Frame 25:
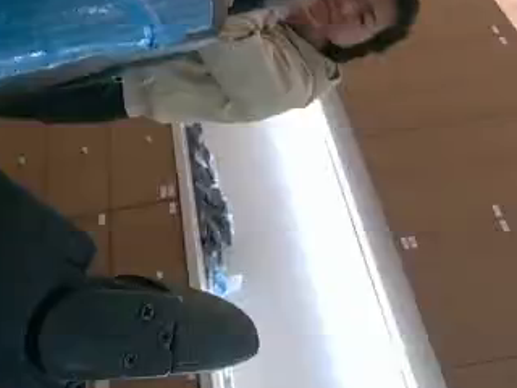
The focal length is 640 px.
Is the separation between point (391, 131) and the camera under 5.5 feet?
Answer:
No
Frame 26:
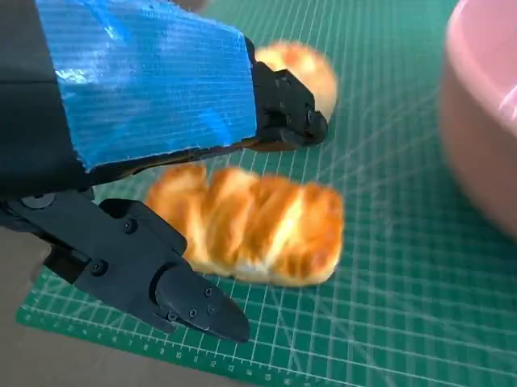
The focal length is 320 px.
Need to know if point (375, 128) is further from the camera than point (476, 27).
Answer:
Yes
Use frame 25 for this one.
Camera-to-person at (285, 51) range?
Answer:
Maybe 4 feet.
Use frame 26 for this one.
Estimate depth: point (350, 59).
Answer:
About 1 foot from the camera.
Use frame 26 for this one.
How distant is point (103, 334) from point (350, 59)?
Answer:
My estimate is 1 foot.
